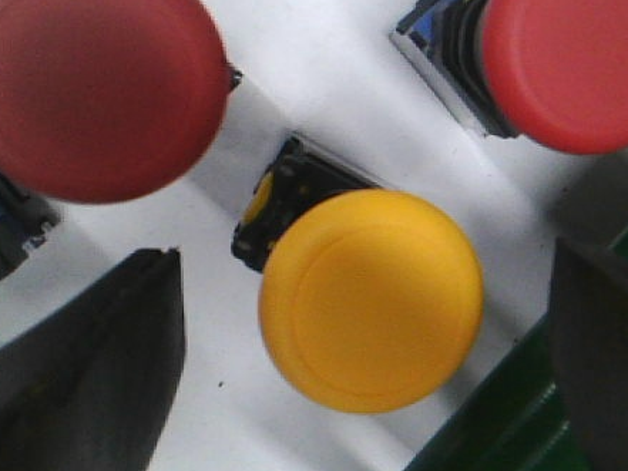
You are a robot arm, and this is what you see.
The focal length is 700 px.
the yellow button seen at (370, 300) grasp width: 3.7 centimetres.
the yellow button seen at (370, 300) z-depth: 11.4 centimetres.
